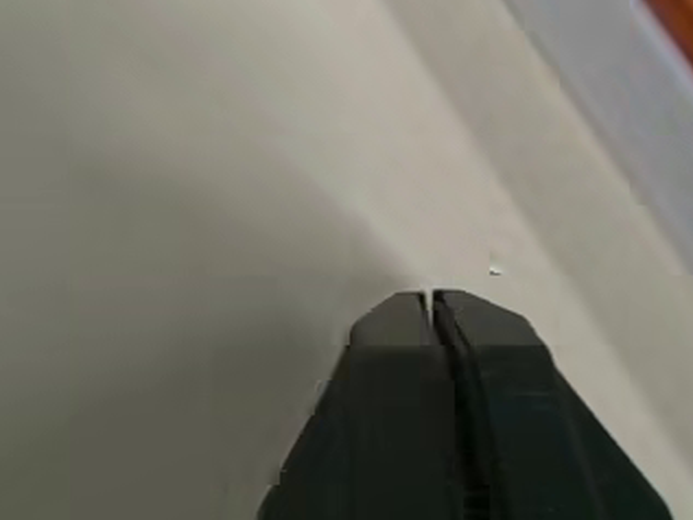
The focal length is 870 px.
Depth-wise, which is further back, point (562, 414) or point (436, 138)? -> point (436, 138)
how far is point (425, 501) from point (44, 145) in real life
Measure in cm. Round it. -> 7
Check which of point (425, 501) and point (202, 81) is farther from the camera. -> point (202, 81)
